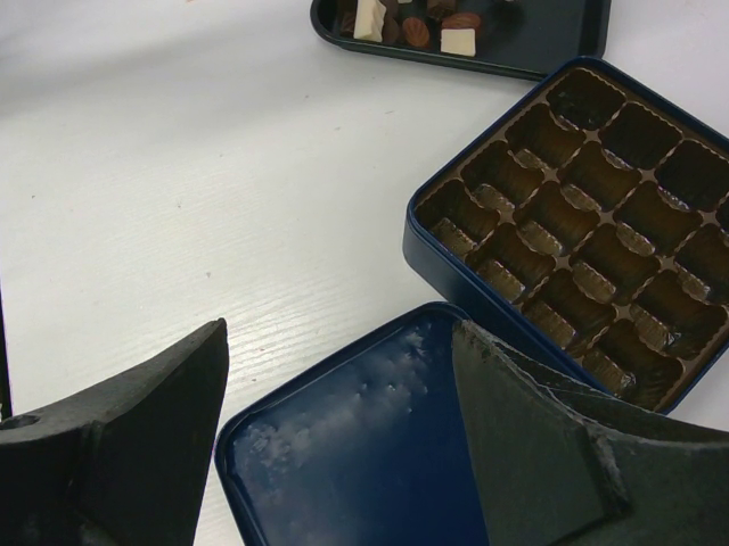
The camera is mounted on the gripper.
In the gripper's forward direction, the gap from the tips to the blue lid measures 22mm.
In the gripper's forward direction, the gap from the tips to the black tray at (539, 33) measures 342mm.
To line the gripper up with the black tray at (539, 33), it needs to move 168mm to the right.
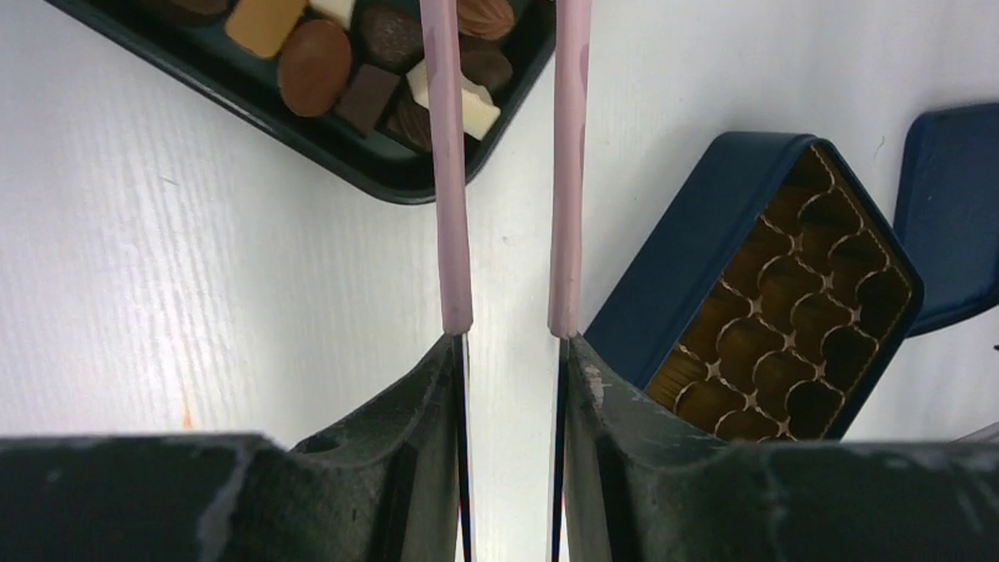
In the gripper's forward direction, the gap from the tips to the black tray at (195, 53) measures 101mm.
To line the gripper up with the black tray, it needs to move 114mm to the left.
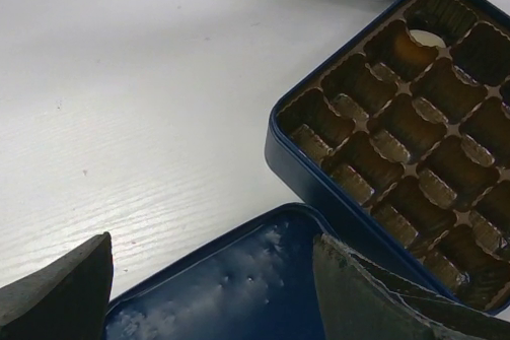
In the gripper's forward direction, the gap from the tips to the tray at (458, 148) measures 124mm.
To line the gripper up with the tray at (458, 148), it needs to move 162mm to the right.
